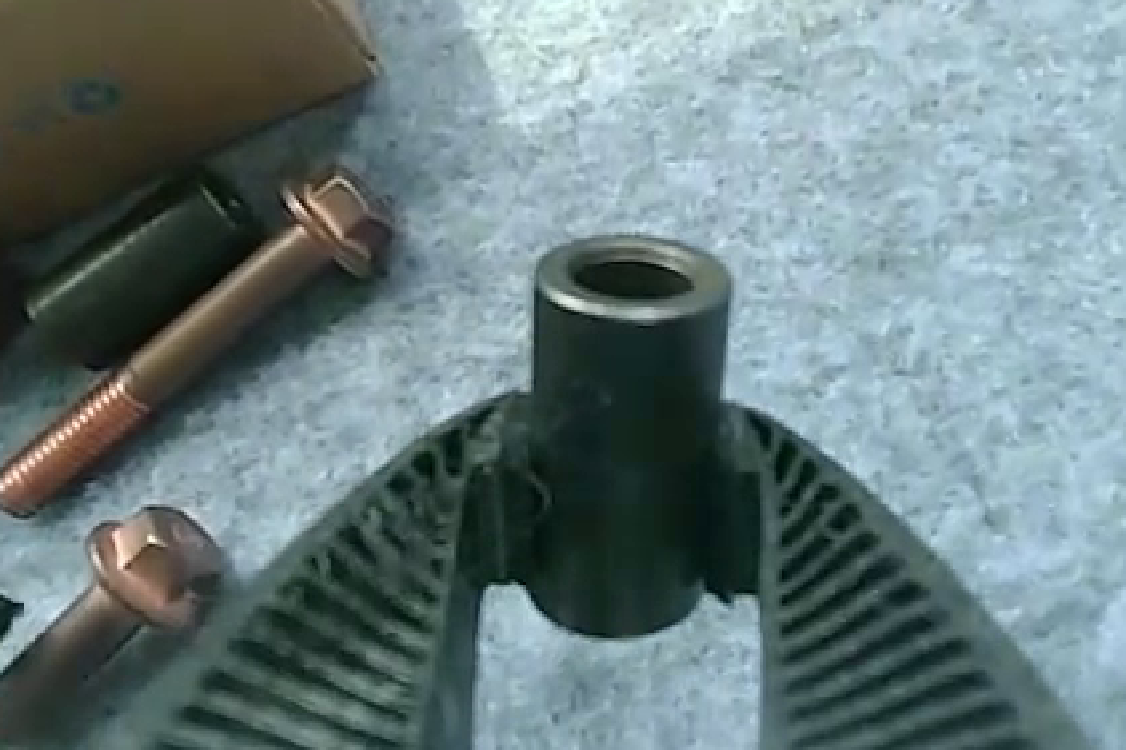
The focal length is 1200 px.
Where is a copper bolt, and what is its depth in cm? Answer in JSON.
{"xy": [342, 225], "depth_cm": 18.7}
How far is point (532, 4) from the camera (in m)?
0.215
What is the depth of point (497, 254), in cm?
19.5
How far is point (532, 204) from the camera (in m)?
0.198
